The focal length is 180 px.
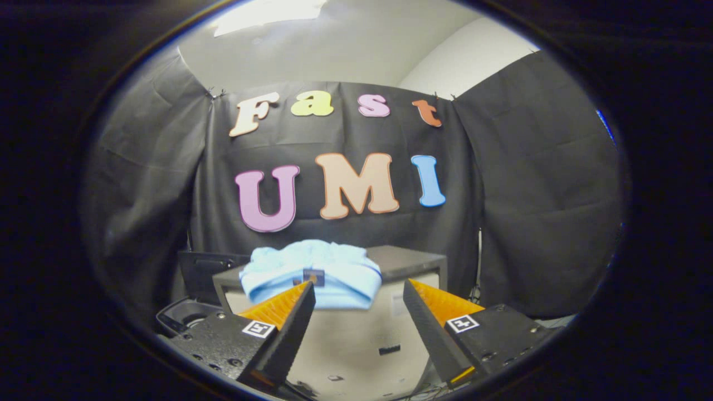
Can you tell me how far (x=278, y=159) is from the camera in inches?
22.02

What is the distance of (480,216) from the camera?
2.514ft

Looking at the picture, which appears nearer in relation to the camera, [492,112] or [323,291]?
[323,291]

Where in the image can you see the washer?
(401,262)

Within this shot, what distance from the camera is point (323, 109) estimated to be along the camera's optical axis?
629 mm

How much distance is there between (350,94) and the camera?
2.195 feet

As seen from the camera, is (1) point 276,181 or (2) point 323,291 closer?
(2) point 323,291

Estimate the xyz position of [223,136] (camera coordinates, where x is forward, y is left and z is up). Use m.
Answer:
(0.529, 0.558, 0.332)

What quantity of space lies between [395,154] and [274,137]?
459mm

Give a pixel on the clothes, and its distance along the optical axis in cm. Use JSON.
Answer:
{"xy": [312, 273], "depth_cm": 18.3}

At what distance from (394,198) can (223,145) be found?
27.99 inches

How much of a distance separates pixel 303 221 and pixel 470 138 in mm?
949

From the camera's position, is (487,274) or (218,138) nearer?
(218,138)

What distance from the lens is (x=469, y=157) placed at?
767mm

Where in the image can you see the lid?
[209,267]

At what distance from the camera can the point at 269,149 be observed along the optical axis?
21.97 inches

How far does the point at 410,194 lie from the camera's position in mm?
657

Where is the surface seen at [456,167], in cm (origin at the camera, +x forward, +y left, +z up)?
(73.2, -42.8, 20.7)

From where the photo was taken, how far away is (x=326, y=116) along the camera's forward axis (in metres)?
0.624

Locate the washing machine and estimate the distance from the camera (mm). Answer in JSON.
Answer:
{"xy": [362, 334], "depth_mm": 198}

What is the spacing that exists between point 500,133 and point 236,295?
1113mm
